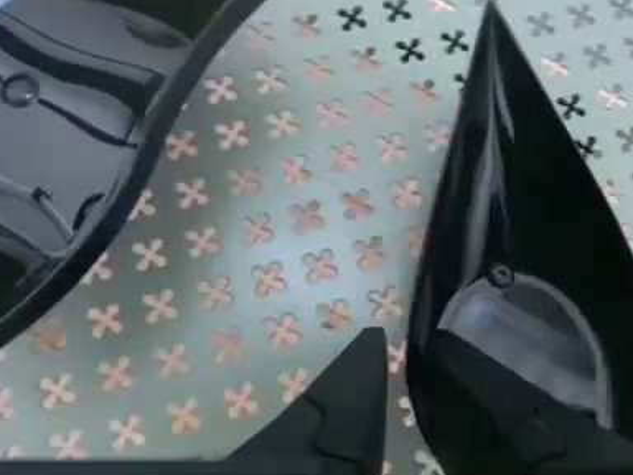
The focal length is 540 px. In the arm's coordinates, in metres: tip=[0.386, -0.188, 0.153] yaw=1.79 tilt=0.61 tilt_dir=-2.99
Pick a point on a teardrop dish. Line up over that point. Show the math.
Teardrop dish: at (536, 272)
Where the gripper would land: (408, 355)
Offset right in the image ≈ 0.026 m
Offset up in the image ≈ 0.017 m
Image right, in the arm's axes = (cos(yaw), sin(yaw)) = (cos(1.79), sin(1.79)) = (-0.217, 0.976)
Image up, in the arm's axes = (-sin(yaw), cos(yaw)) = (-0.976, -0.217)
Move = offset right * image right + offset up * image up = 0.026 * (-0.217, 0.976) + 0.017 * (-0.976, -0.217) = (-0.022, 0.022) m
Target = tip + move = (0.386, -0.188) + (-0.022, 0.022) = (0.364, -0.166) m
Distance to move = sqrt((-0.022)^2 + 0.022^2) = 0.031 m
Lined up before the move (within 0.02 m)? 0.031 >= 0.02, so no
